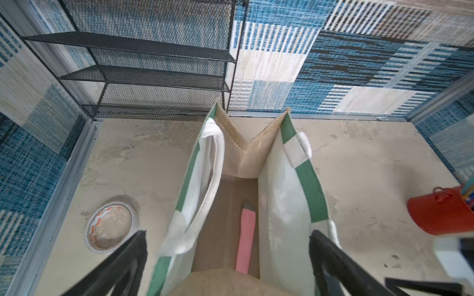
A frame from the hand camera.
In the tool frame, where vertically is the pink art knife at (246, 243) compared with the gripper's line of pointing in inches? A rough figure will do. 10 inches down
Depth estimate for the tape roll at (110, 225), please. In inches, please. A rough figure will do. about 14 inches
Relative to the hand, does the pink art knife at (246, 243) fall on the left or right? right
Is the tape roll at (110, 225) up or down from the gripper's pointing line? down
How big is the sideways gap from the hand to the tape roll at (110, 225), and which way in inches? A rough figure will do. 10 inches left
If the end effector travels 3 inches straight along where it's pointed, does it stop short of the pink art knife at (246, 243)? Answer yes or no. yes
